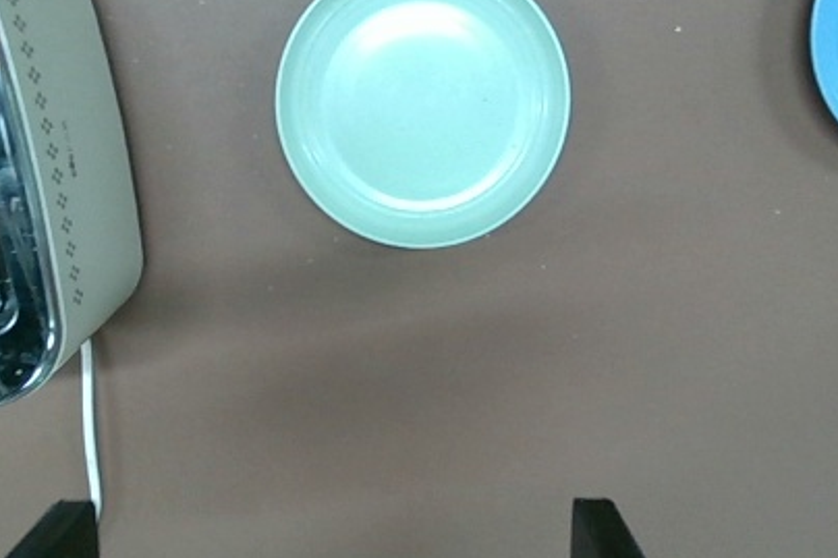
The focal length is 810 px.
(1) my fingertips and the toaster @ x=61, y=152: how far apart (centimeters)? Round it. Leave out the unit.
Solution: 32
(2) so is the mint-green plate @ x=424, y=102 left of the tool tip or what
Yes or no?
Solution: No.
(3) Determine if the end effector, advanced 27 centimetres along its pointing direction, would still be short of the mint-green plate @ x=424, y=102. Yes or no?
Solution: Yes.
